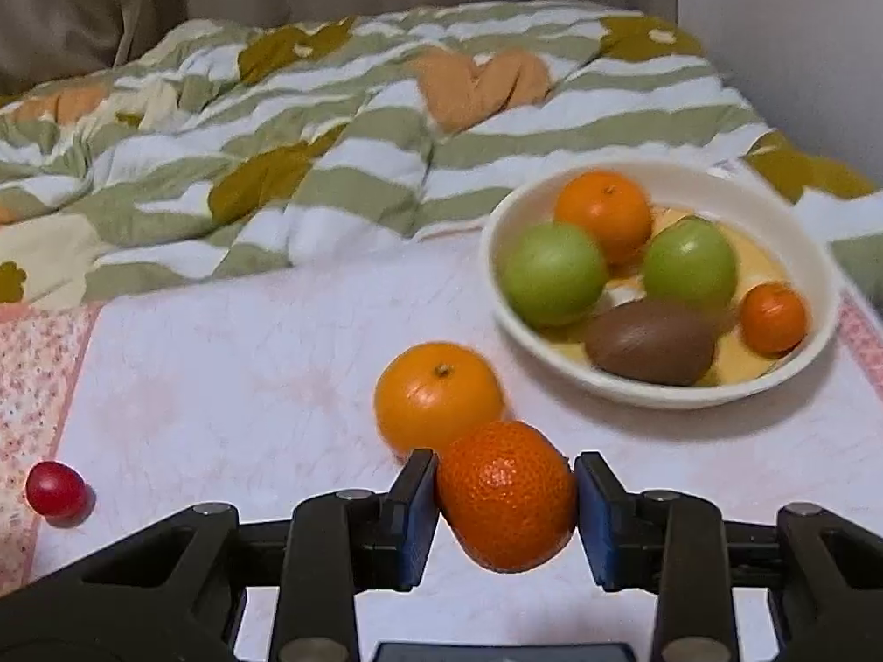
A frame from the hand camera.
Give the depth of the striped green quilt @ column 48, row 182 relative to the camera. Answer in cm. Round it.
Estimated at 81 centimeters.
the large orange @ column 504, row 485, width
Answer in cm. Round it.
Roughly 3 centimeters.
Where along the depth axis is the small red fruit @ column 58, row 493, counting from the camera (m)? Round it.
It's 0.26 meters away.
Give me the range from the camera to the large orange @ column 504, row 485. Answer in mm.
124 millimeters from the camera.
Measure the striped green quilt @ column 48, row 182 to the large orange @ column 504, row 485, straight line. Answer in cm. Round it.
Roughly 100 centimeters.
